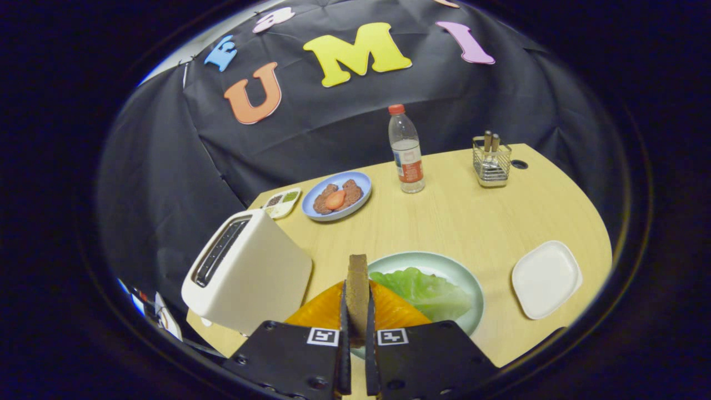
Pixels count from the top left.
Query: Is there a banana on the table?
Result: No, there isn't.
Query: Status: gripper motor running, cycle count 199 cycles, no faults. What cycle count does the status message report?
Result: The reported cycle count is 199 cycles.
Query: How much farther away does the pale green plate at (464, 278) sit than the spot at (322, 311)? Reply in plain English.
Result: The pale green plate at (464, 278) is farther by 11.6 cm.
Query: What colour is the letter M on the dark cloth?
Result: The letter M is yellow.
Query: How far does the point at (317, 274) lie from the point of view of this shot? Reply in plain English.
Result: I'd estimate 31.1 cm.
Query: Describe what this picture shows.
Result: A gripper holds a thin brown item over a light wooden table set with a toaster, plates of food, a bottle and a wire basket, with colourful letters on a dark cloth behind.
